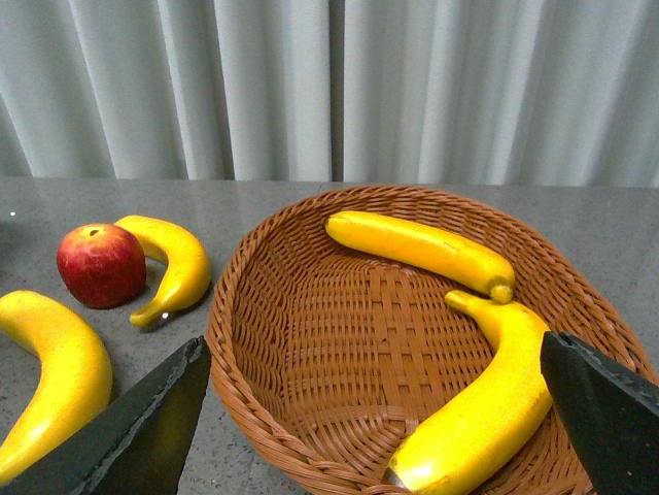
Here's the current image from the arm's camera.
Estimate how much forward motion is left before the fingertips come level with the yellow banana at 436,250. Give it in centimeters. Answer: Around 23.9cm forward.
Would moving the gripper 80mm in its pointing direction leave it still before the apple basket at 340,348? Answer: Yep.
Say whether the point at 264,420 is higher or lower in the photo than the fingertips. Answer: In the photo, the point at 264,420 appears lower than the fingertips.
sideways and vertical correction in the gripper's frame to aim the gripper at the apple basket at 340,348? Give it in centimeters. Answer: Move the gripper 0.1cm to the left and 14.3cm down.
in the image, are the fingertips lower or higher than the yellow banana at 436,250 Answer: In the image, the fingertips appear lower than the yellow banana at 436,250.
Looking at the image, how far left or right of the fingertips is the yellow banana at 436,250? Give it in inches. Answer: My estimate is 3.3in to the right.
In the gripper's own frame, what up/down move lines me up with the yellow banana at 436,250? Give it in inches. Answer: Go 4.3in down.
